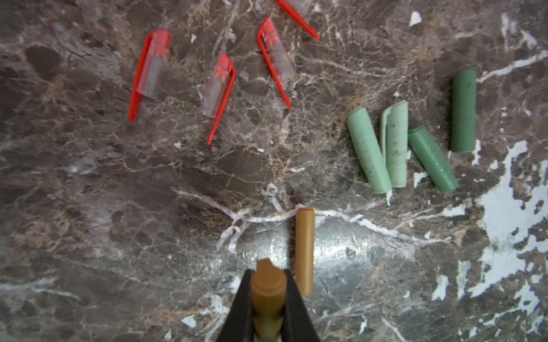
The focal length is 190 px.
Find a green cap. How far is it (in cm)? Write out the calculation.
Position in the image: (423, 144)
Edge pixels: (413, 129), (452, 190)
Span in the image = √((452 − 413)² + (190 − 129)²) = 72 px
Physical span ≈ 5.8 cm
Distance from the camera = focal length × physical span ÷ span in the image = 190 × 5.8 ÷ 72 = 15.3 cm
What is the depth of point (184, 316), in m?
0.136
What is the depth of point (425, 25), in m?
0.143
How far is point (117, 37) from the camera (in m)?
0.111
